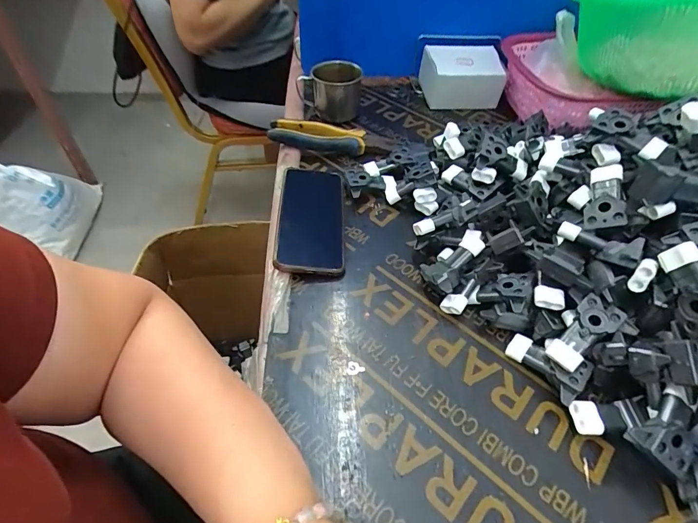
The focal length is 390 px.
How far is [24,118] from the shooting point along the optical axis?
1.259 metres

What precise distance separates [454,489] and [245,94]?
0.979 metres

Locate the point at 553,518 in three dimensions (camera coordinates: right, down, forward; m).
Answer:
(0.150, 0.189, 0.287)

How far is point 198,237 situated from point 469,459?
572 millimetres

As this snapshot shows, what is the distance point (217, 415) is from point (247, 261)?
0.526 meters

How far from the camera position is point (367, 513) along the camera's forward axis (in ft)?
0.935

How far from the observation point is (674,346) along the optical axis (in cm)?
29.0

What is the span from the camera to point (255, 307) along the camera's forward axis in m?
0.898

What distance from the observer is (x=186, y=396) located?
0.948 feet

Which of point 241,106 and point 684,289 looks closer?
point 684,289

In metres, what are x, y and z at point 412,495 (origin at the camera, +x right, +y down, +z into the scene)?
(0.048, 0.176, 0.293)

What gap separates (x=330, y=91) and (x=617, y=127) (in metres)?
0.374

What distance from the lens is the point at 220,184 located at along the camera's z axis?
4.843 ft

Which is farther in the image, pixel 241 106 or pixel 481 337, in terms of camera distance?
pixel 241 106

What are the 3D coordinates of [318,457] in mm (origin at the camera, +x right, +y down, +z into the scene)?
(-24, 155, 308)

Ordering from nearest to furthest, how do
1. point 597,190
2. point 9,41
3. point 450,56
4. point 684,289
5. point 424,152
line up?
point 684,289
point 597,190
point 424,152
point 450,56
point 9,41

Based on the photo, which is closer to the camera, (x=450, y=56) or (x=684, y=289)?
(x=684, y=289)

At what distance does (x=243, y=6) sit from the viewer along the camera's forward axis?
823mm

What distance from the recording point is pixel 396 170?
20.42 inches

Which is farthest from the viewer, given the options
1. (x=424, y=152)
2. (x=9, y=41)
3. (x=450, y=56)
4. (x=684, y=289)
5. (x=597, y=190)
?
(x=9, y=41)

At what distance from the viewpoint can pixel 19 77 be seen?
1.102 metres

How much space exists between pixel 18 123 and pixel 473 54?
1.422 meters

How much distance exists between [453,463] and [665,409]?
166mm
